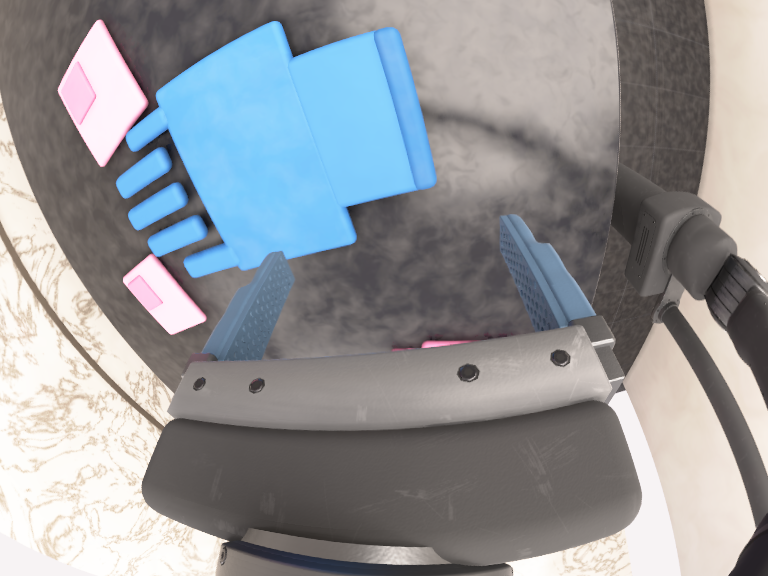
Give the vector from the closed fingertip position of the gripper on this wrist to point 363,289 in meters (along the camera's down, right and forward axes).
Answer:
(0.022, -0.038, 0.379)

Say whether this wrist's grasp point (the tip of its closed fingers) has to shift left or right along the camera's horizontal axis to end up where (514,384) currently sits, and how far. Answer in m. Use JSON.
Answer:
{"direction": "right", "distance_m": 0.023}

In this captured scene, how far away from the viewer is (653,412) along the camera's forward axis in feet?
5.37

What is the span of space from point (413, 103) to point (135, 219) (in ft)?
1.66

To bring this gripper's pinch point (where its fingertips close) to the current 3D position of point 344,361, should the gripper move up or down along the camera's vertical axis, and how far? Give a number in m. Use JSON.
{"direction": "down", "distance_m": 0.037}

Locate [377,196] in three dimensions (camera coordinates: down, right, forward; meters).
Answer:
(-0.123, -0.009, 0.403)

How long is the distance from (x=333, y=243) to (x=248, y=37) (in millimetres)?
319

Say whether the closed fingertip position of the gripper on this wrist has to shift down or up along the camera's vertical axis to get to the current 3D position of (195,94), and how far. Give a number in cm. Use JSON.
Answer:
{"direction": "up", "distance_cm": 24.3}

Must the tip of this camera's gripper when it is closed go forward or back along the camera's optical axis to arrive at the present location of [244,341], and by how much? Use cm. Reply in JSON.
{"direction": "back", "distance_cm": 4.1}

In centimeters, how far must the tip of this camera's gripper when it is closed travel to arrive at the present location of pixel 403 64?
27.5

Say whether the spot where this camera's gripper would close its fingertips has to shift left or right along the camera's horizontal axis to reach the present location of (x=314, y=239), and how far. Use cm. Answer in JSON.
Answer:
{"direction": "left", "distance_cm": 10.6}

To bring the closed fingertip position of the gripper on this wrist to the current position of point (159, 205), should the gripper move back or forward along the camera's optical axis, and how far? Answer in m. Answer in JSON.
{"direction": "forward", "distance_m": 0.255}

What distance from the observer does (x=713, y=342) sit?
1.04 metres

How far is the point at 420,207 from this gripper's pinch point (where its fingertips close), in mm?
299

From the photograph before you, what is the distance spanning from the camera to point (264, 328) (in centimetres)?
13.0

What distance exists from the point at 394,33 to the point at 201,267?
47.5cm

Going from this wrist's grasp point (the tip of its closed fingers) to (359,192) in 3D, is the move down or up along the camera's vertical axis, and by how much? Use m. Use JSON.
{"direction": "up", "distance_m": 0.108}

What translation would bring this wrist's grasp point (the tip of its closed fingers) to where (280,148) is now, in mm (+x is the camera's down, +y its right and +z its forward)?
(-164, -139, 209)

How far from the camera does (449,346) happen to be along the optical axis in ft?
0.22

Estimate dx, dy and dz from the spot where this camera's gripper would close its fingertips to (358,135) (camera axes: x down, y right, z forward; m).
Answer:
(-0.169, -0.034, 0.197)
